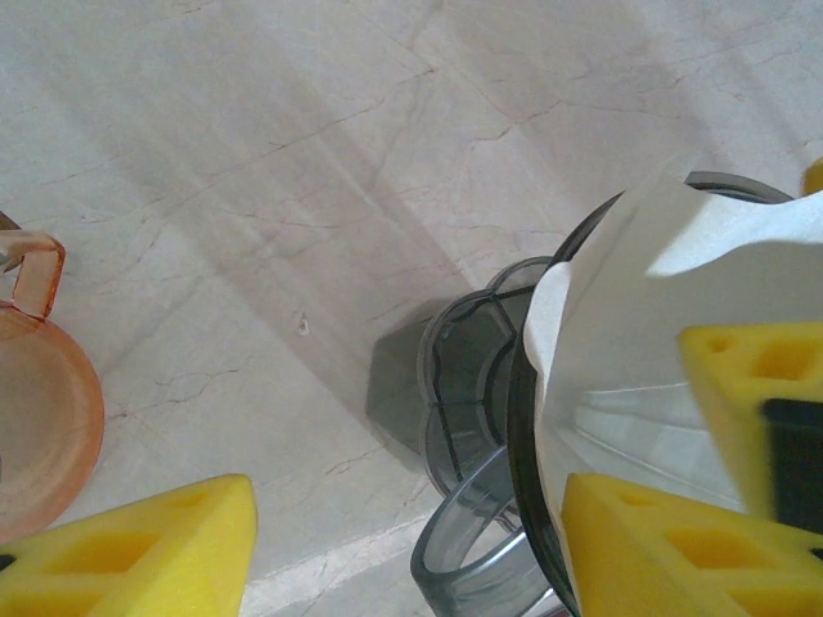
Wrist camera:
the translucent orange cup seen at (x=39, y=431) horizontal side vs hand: Left.
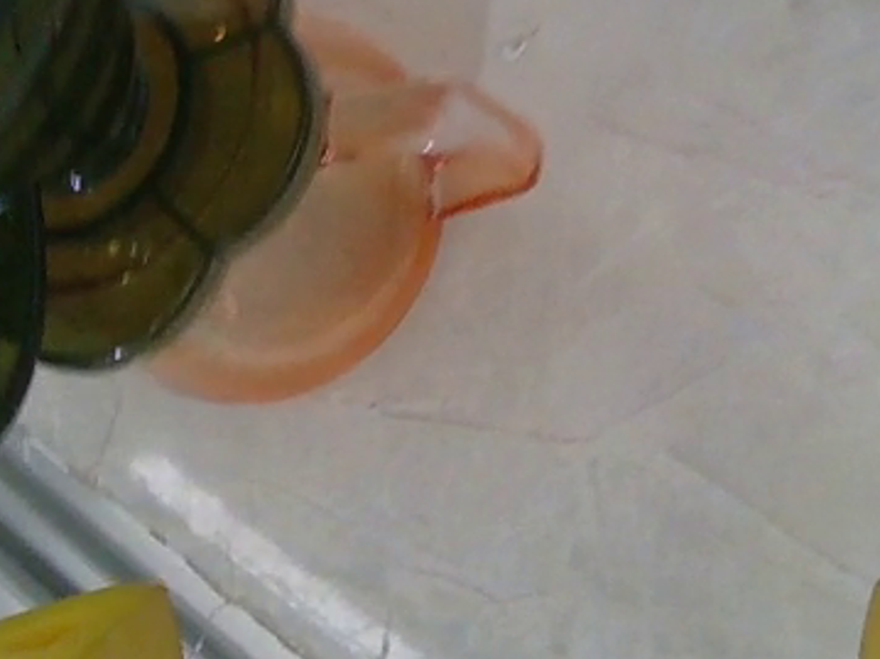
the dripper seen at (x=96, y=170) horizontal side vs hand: Left.
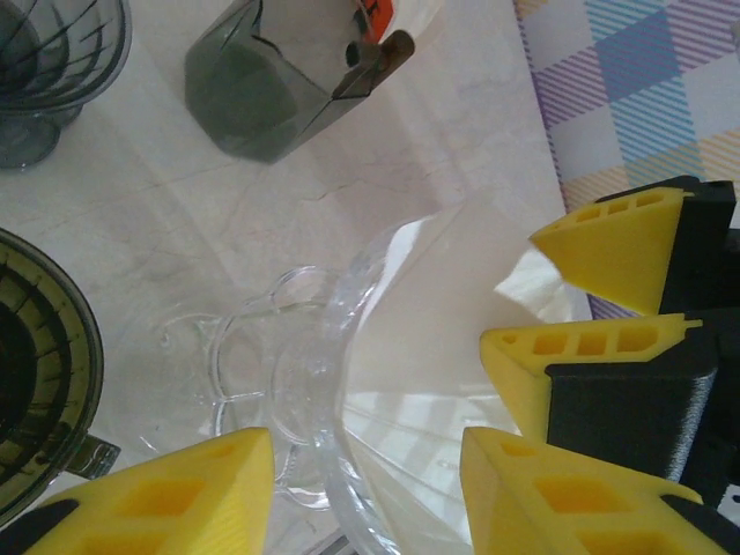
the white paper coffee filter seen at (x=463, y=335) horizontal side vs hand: Right.
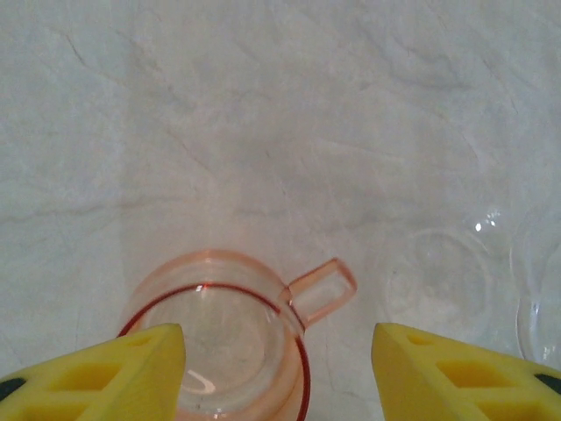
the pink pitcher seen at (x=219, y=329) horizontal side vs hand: Left.
